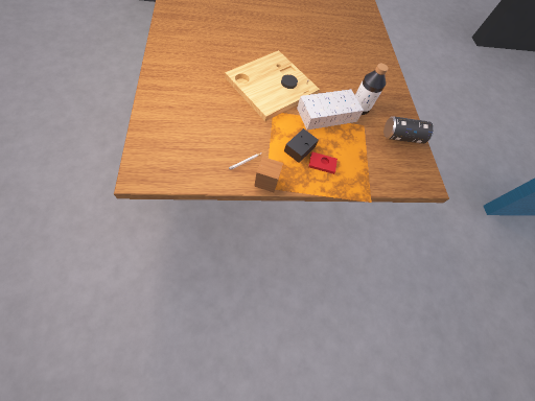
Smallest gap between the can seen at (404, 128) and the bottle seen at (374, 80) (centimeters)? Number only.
7
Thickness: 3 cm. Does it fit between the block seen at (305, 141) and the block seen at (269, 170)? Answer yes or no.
yes
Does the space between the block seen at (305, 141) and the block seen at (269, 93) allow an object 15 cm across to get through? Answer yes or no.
no
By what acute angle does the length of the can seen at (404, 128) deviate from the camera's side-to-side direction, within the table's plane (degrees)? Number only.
4
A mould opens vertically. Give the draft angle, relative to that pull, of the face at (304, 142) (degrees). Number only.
87
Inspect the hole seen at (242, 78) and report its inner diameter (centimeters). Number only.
4
